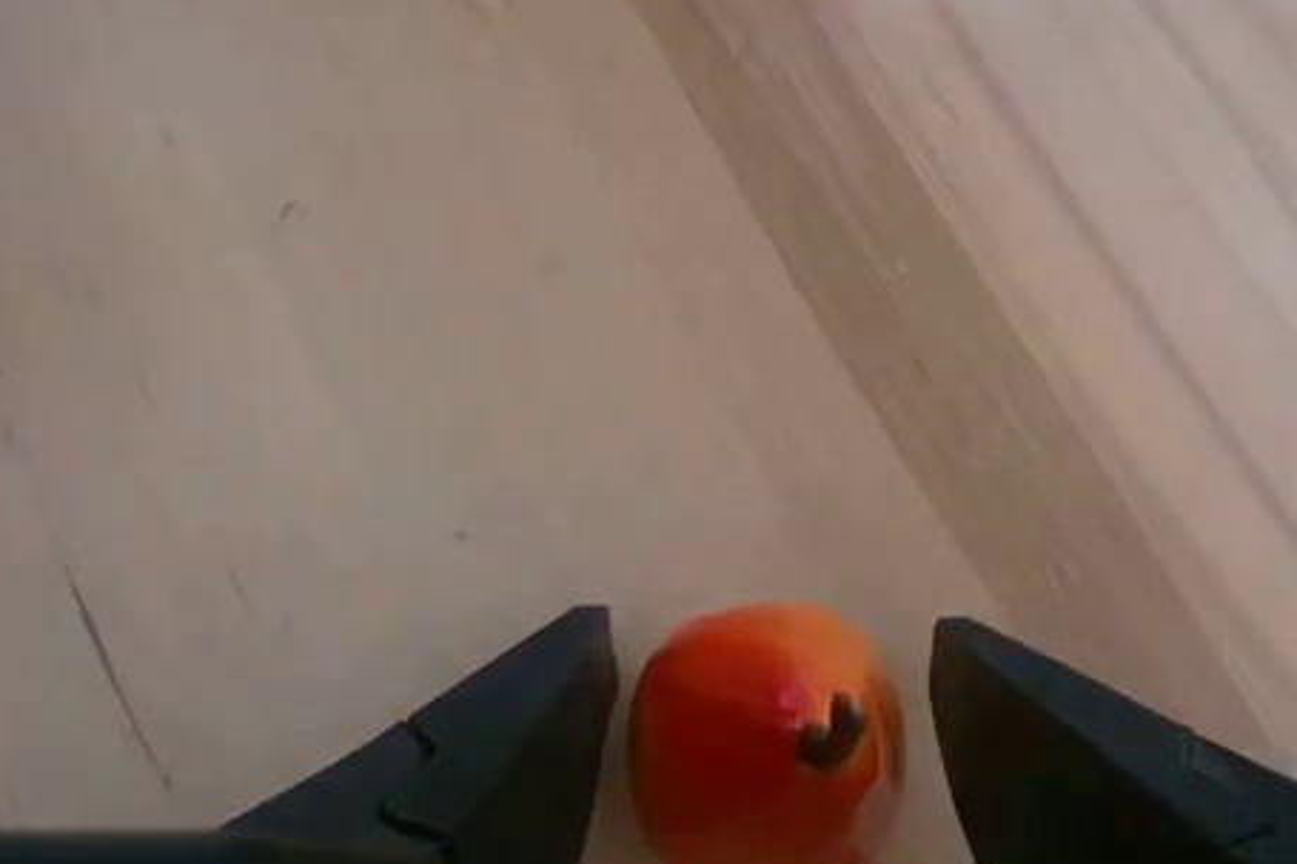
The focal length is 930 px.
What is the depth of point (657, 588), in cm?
10.7
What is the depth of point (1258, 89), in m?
0.149
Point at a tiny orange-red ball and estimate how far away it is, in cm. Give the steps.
Position in the image: (762, 742)
Endpoints: (628, 749), (902, 749)
Size in pixels = 902 - 628 = 274 px
True size ≈ 2.8 cm
Depth = focal length · true size / size in pixels = 930 · 2.8 / 274 = 9.5 cm
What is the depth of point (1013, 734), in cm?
8.3
